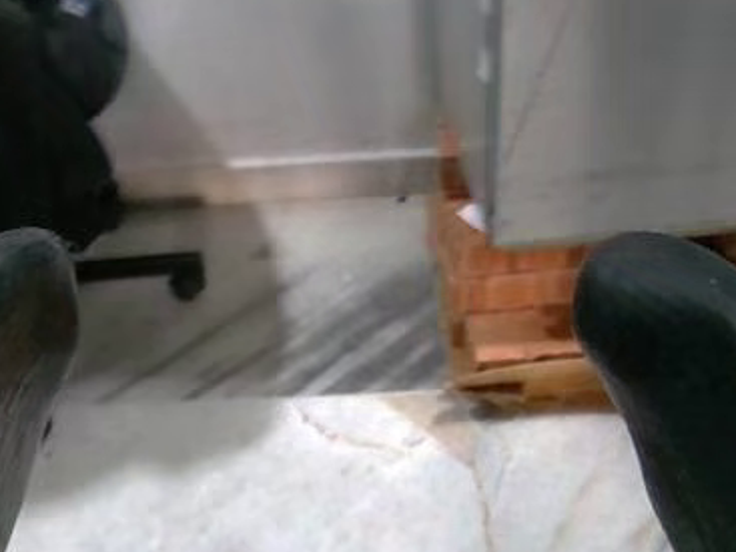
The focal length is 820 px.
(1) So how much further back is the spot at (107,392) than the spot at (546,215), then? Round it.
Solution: roughly 16 cm
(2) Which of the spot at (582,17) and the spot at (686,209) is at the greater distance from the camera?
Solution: the spot at (686,209)
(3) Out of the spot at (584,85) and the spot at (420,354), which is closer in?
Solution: the spot at (584,85)
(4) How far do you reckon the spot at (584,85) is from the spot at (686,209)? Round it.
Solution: roughly 21 cm
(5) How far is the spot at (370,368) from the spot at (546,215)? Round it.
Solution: roughly 33 cm
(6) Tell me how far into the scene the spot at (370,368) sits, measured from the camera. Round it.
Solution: roughly 115 cm
